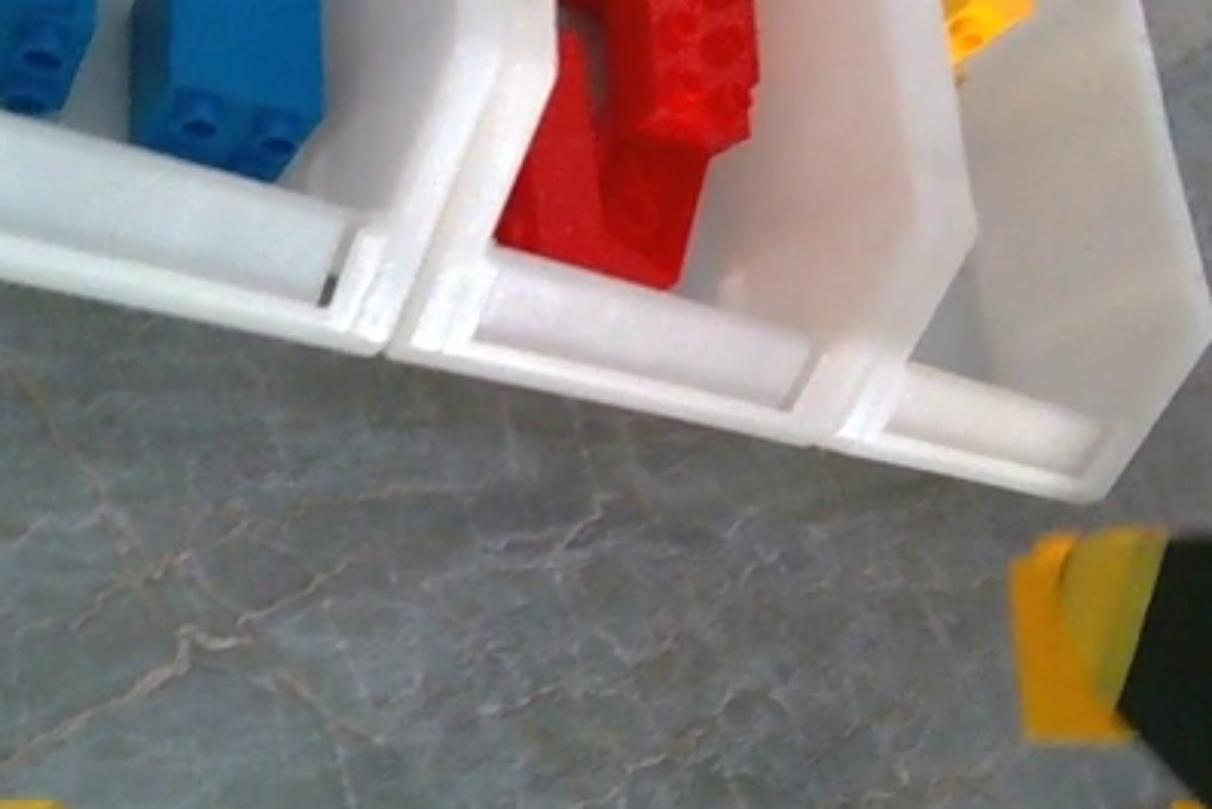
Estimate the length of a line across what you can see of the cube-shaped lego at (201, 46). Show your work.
True span ≈ 4.3 cm
Opposite edges: (132, 26), (322, 82)
Apparent span = sqrt((322 - 132)^2 + (82 - 26)^2) = 198 px
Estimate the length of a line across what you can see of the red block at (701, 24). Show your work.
True span ≈ 3.9 cm
Opposite edges: (606, 24), (755, 24)
Apparent span = 755 - 606 = 149 px
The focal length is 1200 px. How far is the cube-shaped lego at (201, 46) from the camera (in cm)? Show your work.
Distance = focal length * true span / apparent span = 1200 * 4.3 / 198 = 26.1 cm
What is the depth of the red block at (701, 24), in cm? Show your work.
Distance = focal length * true span / apparent span = 1200 * 3.9 / 149 = 31.4 cm
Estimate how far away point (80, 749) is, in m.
0.217
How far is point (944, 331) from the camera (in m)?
0.405
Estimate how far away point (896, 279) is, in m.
0.289
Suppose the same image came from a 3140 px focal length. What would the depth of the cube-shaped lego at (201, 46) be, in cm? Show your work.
Distance = focal length * true span / apparent span = 3140 * 4.3 / 198 = 68.2 cm
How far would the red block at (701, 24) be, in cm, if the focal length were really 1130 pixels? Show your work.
Distance = focal length * true span / apparent span = 1130 * 3.9 / 149 = 29.6 cm
